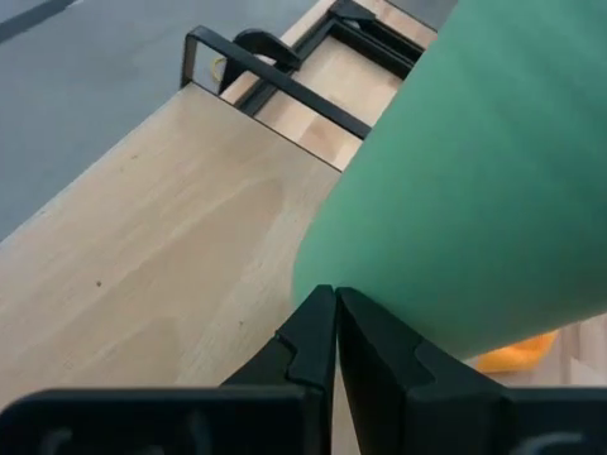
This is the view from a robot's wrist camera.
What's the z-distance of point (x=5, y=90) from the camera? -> 1311 mm.
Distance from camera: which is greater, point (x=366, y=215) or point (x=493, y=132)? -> Point (x=366, y=215).
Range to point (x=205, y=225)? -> 185 mm.
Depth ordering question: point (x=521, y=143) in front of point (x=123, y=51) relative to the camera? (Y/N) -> Y.
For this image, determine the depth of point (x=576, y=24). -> 67 mm.
